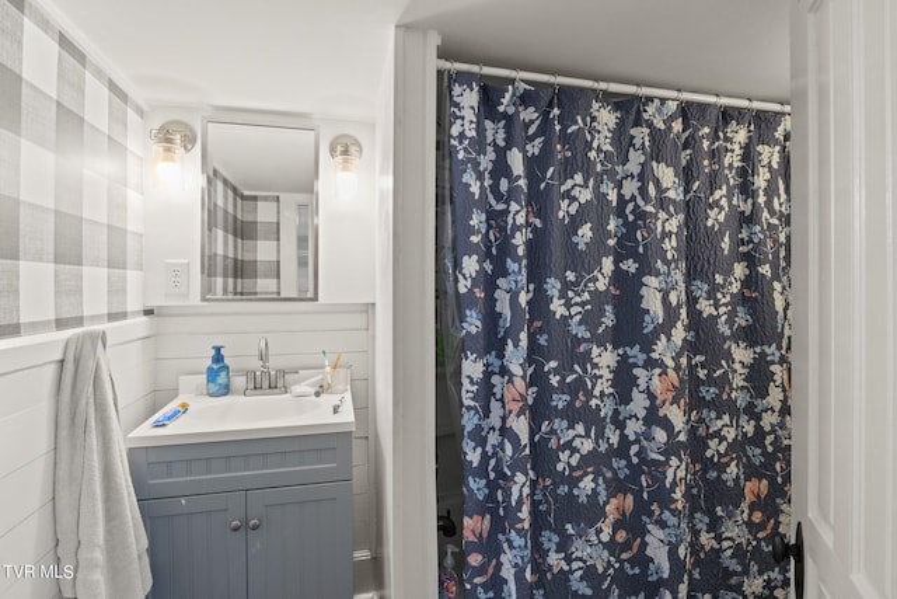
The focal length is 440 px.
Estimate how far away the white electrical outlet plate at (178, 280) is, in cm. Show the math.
Edge pixels: (177, 259), (177, 297)
Actual size across the view: about 17.3 cm
Size in the image = 297 - 259 = 38 px
Distance from the camera = focal length * actual size / size in the image = 440 * 17.3 / 38 = 200.3 cm
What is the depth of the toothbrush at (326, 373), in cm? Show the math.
Edge pixels: (325, 350), (327, 393)
Actual size across the view: about 20.7 cm
Size in the image = sqrt((327 - 325)^2 + (393 - 350)^2) = 43 px
Distance from the camera = focal length * actual size / size in the image = 440 * 20.7 / 43 = 211.8 cm
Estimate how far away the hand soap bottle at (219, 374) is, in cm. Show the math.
Edge pixels: (218, 345), (218, 397)
Actual size across the view: about 24.4 cm
Size in the image = 397 - 345 = 52 px
Distance from the camera = focal length * actual size / size in the image = 440 * 24.4 / 52 = 206.5 cm
